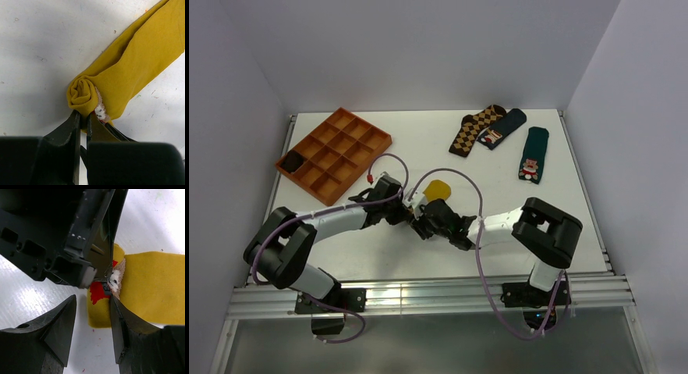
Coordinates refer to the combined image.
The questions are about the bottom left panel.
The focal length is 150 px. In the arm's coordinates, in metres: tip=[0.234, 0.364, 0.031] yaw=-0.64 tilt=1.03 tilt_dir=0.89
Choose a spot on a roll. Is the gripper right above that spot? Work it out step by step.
Roll: at (100, 305)
Where the gripper would land: (92, 299)
Error right in the picture: about 0.008 m
Error up in the picture: about -0.005 m
Picture right, in the arm's axes = (cos(yaw), sin(yaw)) = (cos(-0.64), sin(-0.64)) = (0.802, -0.597)
Picture up, in the arm's axes = (-sin(yaw), cos(yaw)) = (0.597, 0.802)
Move = error right * picture right + error up * picture up = 0.008 * (0.802, -0.597) + (-0.005) * (0.597, 0.802) = (0.003, -0.009) m
New position = tip + move = (0.234, 0.364) + (0.003, -0.009) = (0.237, 0.355) m
Distance to move = sqrt(0.003^2 + (-0.009)^2) = 0.009 m
Lined up (within 0.02 m)? 0.009 < 0.02, so yes
